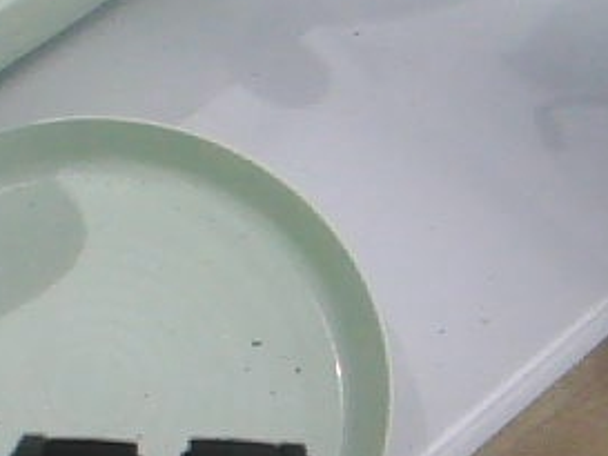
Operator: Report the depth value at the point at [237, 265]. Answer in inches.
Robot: 14.6 in.
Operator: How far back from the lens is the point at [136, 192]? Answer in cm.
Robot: 37.7 cm.
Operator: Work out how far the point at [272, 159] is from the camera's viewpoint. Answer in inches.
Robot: 15.8 in.
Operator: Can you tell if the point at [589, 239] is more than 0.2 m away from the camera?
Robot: Yes.
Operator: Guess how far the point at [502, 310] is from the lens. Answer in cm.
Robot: 38.5 cm.
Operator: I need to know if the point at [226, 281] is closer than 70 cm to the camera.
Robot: Yes.
